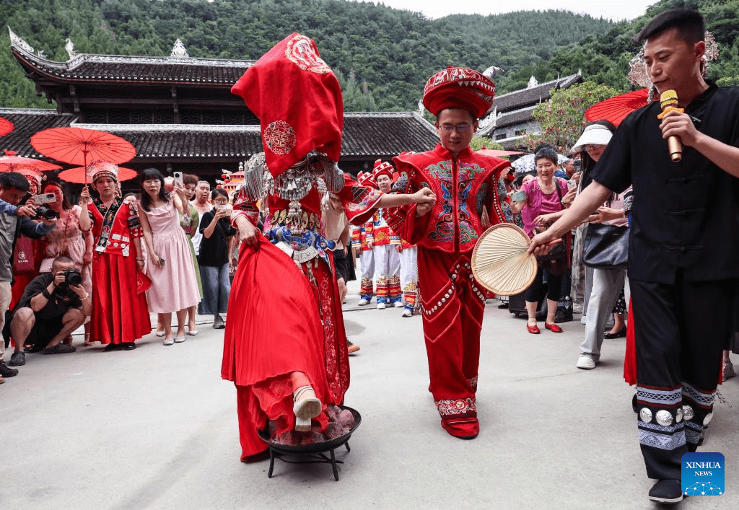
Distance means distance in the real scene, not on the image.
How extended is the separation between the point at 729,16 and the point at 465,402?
134 feet

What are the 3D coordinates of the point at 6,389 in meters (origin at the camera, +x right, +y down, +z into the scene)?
(-3.06, 1.14, 4.06)

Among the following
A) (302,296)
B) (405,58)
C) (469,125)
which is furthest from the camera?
(405,58)

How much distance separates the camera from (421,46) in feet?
202

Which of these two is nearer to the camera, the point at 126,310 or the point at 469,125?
the point at 469,125

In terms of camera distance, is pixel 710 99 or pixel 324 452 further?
pixel 324 452

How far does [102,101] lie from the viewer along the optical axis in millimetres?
16344

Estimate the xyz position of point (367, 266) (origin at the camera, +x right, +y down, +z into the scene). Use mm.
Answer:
(-30, 192, 7992)

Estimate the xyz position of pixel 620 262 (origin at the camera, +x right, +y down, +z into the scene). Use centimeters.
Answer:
(195, 6, 374)

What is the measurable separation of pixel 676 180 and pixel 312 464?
86.5 inches

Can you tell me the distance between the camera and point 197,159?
1573 centimetres

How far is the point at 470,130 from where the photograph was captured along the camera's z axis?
2941mm

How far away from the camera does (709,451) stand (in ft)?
8.08

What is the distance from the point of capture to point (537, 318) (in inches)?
239

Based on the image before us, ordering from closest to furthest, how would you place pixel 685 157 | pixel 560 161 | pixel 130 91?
pixel 685 157 → pixel 560 161 → pixel 130 91

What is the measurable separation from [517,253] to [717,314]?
87 centimetres

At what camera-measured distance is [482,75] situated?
2832mm

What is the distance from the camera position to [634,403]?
3029 mm

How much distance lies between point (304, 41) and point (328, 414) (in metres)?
1.95

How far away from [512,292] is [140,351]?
14.4ft

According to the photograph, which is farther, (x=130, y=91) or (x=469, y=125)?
(x=130, y=91)

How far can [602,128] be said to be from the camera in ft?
12.5

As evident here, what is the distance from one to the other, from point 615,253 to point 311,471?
283 centimetres
